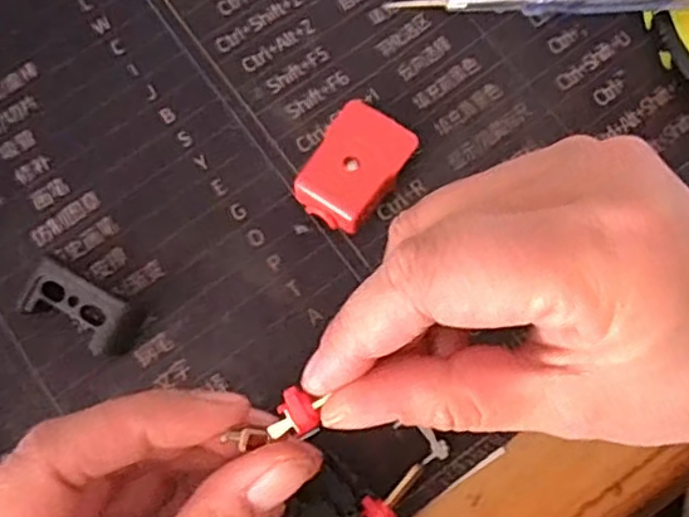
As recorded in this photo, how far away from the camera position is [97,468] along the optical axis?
169 millimetres

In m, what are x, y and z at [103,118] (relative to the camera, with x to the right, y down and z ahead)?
(-0.087, -0.051, 0.275)

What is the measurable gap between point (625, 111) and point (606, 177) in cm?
11.6

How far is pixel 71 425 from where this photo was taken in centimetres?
16.9

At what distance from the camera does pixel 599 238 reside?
0.465 feet

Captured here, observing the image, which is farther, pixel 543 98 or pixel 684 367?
pixel 543 98

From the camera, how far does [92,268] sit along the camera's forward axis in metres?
0.262

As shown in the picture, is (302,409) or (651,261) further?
(302,409)

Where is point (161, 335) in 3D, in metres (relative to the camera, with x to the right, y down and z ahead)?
(-0.062, 0.026, 0.255)

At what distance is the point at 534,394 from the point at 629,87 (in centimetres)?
13.9

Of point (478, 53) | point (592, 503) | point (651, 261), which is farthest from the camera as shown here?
point (478, 53)

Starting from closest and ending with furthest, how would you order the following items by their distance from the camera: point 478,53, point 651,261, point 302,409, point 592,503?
point 651,261 → point 302,409 → point 592,503 → point 478,53

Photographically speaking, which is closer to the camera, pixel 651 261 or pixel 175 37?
pixel 651 261

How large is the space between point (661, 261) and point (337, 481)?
13.3 cm

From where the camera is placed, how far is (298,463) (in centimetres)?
17.6

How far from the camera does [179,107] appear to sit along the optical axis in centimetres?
27.4

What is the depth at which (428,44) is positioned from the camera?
26.9 centimetres

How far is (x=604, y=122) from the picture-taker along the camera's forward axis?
254 mm

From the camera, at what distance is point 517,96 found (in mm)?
259

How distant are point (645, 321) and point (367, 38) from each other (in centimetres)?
16.9

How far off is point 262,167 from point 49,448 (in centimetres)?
12.9

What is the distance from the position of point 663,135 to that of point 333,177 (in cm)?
11.7

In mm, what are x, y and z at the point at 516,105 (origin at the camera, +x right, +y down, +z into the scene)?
(61, -55, 259)
